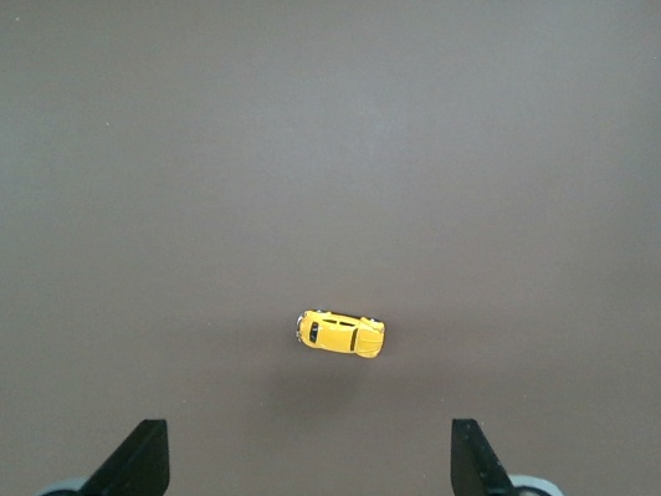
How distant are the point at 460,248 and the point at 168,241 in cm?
37.4

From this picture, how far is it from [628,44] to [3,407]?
36.70 inches

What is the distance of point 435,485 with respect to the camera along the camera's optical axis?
0.635 m

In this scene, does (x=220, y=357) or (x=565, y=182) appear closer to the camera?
(x=565, y=182)

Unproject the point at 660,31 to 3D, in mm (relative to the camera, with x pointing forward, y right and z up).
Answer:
(569, 400, 262)

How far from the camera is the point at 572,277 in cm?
60.1

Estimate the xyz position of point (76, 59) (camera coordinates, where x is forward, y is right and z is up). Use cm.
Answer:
(61.0, -32.1, 23.9)

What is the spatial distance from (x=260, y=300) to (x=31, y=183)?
13.08 inches

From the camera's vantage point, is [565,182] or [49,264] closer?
[565,182]

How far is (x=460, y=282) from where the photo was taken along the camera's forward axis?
610 millimetres

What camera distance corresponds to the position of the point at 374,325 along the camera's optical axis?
1.978ft

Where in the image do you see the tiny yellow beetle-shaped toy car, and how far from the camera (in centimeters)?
(341,333), 59.0 centimeters

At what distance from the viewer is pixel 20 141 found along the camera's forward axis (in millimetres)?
623

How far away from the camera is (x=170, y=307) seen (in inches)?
24.90

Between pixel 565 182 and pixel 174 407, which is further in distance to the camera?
pixel 174 407

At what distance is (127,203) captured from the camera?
24.52 inches

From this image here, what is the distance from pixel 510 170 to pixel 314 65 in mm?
275

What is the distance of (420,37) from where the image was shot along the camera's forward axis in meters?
0.584
